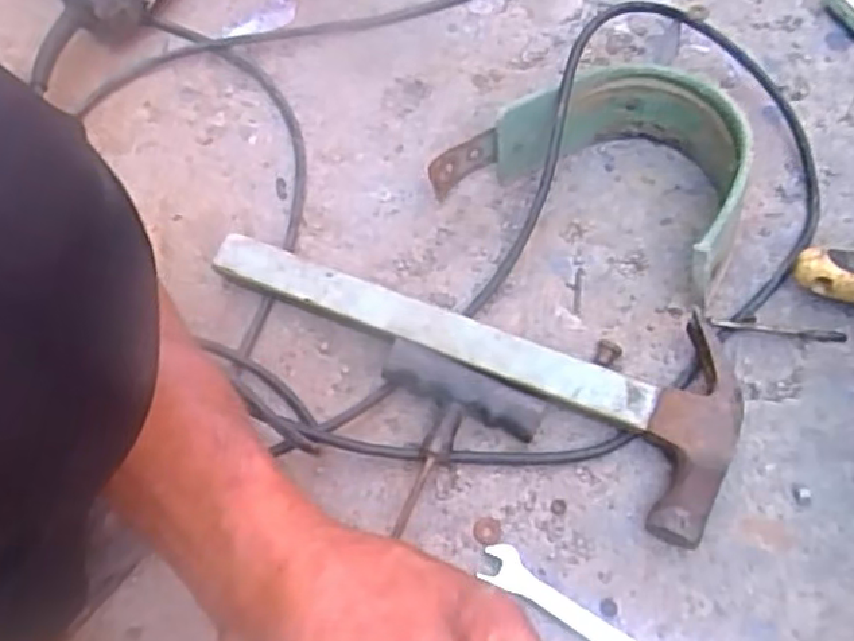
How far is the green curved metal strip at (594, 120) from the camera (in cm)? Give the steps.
Edges: (440, 154), (724, 266)
Physical span ~ 19.4 cm
Apparent span = sqrt((724 - 440)**2 + (266 - 154)**2) = 305 px
Focal length ~ 870 px
Distance from the camera = focal length * physical span / apparent span = 870 * 19.4 / 305 = 55.3 cm
